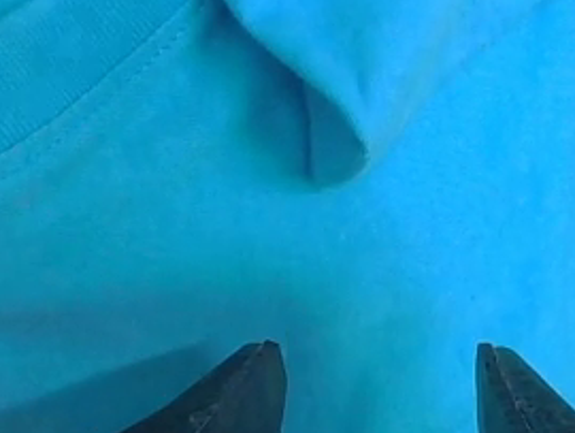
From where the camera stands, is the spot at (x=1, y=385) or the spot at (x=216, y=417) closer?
the spot at (x=216, y=417)
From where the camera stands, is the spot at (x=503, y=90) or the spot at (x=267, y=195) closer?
the spot at (x=267, y=195)
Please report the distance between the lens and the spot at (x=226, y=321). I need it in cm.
15.5 cm
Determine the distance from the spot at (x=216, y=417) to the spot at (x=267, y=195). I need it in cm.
6.0 cm
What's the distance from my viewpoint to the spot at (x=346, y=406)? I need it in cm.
16.7 cm
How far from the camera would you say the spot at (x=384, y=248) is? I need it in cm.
17.1 cm
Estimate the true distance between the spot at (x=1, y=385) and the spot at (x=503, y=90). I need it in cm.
11.8 cm
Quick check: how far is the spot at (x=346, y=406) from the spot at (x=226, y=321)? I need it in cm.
3.2 cm
